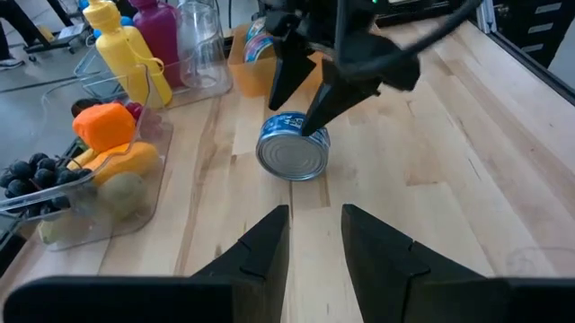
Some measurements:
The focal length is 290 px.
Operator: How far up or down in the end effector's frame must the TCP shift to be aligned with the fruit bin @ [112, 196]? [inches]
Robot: 3.7 in down
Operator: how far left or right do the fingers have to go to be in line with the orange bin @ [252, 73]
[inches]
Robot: 2.9 in left
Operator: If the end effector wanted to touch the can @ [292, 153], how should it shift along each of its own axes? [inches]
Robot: 0.3 in left, 1.8 in down, 8.4 in forward
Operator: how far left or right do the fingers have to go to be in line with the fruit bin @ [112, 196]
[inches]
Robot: 8.5 in left
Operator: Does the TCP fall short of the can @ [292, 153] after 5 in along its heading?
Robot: yes
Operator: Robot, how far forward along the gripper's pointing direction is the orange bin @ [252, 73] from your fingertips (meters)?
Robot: around 0.406 m
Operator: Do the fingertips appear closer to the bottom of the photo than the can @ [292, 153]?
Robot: yes
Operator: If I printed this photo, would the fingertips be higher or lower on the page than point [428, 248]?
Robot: higher
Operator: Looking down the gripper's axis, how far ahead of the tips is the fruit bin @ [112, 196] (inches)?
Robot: around 8.0 in
